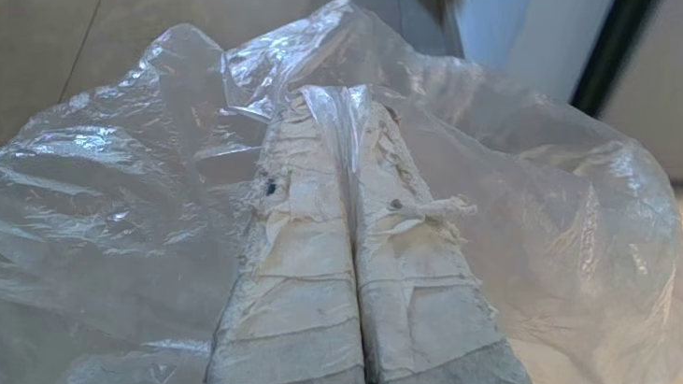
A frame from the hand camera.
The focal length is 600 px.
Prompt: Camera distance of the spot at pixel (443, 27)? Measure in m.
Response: 1.116 meters

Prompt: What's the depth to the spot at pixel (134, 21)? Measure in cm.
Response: 114.6 centimeters

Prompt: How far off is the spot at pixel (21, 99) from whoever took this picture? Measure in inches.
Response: 40.4 inches

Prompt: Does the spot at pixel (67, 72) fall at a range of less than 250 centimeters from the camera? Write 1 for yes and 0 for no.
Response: 1

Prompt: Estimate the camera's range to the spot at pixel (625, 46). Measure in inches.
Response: 27.7 inches

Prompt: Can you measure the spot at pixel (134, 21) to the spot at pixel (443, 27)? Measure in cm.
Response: 60.0 centimeters

